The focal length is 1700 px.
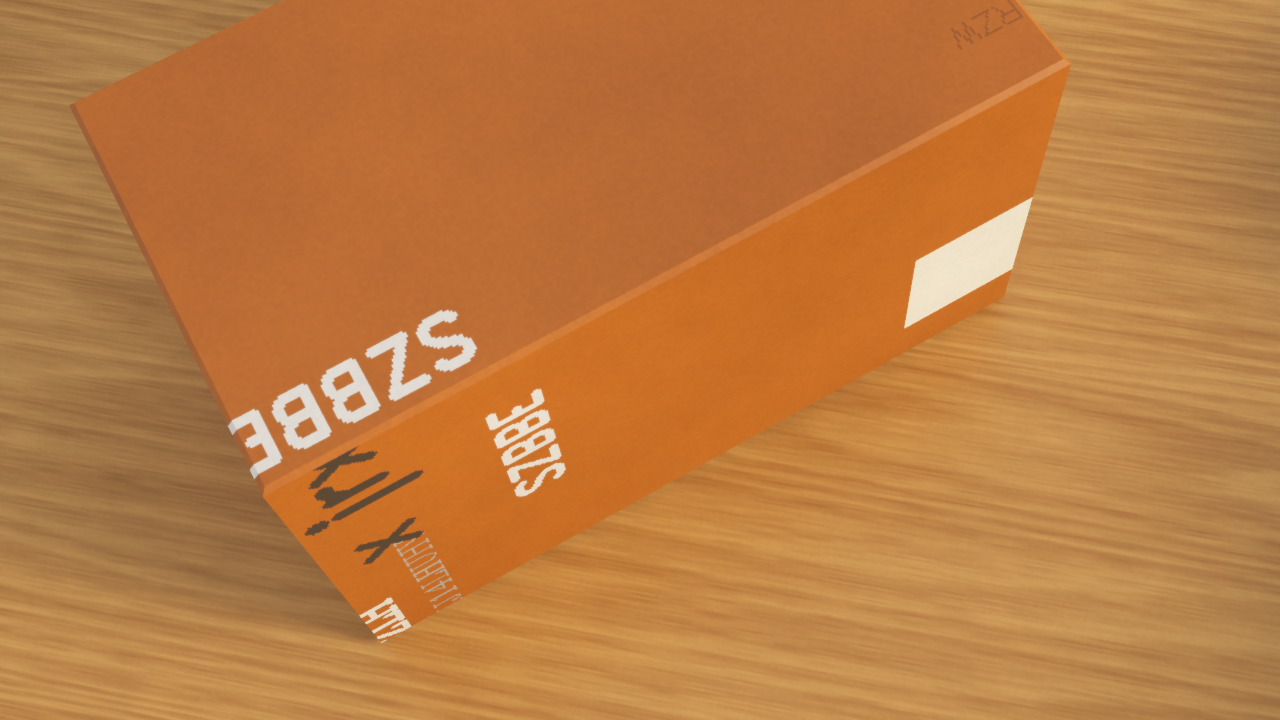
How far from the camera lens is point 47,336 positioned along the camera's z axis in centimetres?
30.0

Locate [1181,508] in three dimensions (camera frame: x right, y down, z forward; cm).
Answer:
(8.7, 2.4, 27.3)

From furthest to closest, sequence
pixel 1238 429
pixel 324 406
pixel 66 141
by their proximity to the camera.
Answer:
1. pixel 66 141
2. pixel 1238 429
3. pixel 324 406

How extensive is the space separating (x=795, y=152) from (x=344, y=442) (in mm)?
69

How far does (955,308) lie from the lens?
11.10 inches

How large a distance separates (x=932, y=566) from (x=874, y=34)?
0.294ft

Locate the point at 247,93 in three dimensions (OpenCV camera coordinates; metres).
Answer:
(-0.054, -0.036, 0.232)

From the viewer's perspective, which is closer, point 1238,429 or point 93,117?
point 93,117

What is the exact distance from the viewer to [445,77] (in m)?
0.231

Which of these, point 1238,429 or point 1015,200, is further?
point 1238,429

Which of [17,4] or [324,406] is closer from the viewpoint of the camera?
[324,406]

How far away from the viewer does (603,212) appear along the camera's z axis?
221 millimetres

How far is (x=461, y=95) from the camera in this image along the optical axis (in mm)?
229

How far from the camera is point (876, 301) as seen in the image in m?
0.261

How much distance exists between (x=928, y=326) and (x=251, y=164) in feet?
0.380

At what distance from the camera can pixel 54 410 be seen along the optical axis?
29.4 centimetres

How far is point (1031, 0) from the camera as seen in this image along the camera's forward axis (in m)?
0.315

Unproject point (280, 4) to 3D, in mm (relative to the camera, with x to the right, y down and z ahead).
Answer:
(-50, -50, 238)

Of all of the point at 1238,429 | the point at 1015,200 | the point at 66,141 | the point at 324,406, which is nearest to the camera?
the point at 324,406

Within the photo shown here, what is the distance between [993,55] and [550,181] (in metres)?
0.061

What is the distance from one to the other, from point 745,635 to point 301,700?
0.234 ft

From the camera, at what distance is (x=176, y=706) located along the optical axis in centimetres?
27.1

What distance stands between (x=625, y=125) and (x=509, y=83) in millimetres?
17
